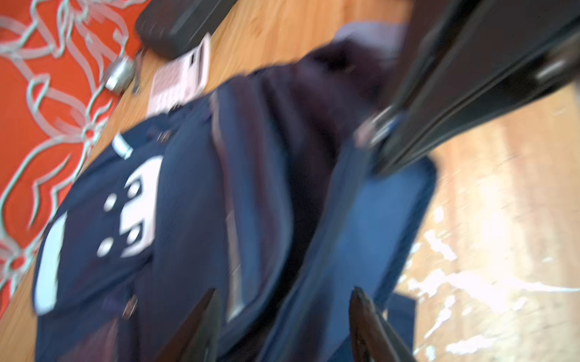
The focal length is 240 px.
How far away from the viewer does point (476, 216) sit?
24.7 cm
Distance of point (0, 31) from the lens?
33.3 cm
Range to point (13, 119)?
35.8 cm
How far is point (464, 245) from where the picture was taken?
24.1 cm
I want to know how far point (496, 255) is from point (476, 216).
3.5 cm
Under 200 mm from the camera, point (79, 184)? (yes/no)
no
